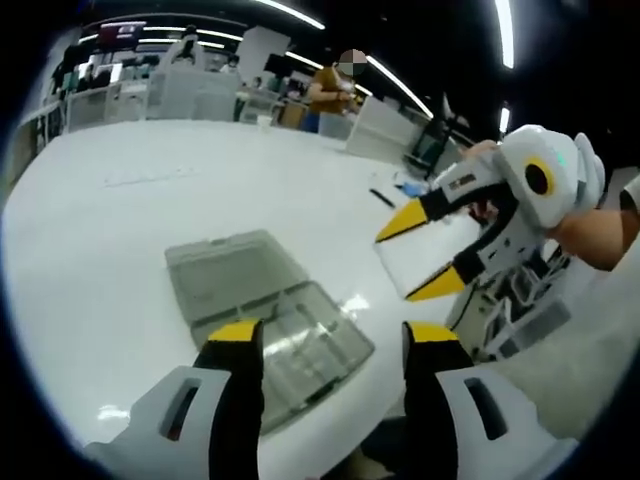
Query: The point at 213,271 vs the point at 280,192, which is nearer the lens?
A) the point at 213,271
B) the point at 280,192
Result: A)
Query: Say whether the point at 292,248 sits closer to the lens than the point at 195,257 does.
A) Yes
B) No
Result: B)
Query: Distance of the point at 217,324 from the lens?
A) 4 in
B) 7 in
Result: B)
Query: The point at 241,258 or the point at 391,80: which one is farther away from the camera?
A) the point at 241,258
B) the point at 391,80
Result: B)
